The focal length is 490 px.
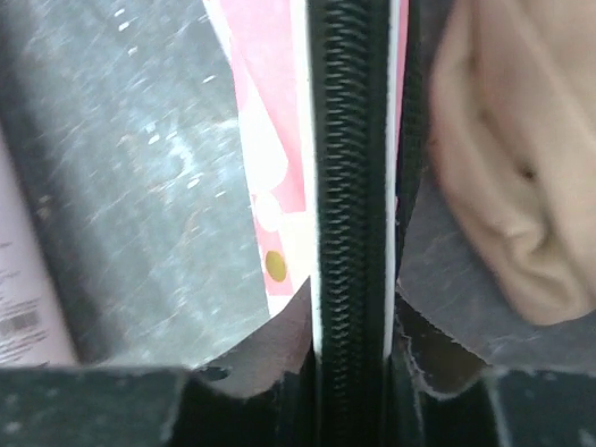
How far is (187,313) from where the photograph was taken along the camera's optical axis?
267 millimetres

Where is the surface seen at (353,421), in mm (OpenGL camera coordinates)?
(10, -35, -85)

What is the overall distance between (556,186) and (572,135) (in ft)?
0.06

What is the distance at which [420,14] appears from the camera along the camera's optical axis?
22.1 centimetres

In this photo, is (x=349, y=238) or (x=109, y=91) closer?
(x=349, y=238)

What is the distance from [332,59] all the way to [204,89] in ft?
0.67

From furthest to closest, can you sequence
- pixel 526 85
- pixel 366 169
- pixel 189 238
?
pixel 189 238 → pixel 526 85 → pixel 366 169

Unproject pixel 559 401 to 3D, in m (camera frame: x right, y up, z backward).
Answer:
(0.018, -0.012, -0.031)

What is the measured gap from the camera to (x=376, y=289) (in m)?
0.08

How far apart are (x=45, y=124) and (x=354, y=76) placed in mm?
266

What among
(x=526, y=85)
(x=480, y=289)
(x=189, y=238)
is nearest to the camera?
(x=526, y=85)

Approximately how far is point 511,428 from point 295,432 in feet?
0.16

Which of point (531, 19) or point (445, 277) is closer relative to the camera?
point (531, 19)

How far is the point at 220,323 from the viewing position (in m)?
0.26

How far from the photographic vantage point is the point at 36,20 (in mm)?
282

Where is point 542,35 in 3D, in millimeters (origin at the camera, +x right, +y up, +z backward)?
(90, 69, -171)

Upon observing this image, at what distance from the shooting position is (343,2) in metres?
0.06

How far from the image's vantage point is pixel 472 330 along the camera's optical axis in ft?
0.73

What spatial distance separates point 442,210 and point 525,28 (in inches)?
3.37

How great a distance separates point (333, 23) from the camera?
0.06 meters

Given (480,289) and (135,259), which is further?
(135,259)

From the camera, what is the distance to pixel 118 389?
35 millimetres

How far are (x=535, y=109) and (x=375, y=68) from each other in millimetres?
133
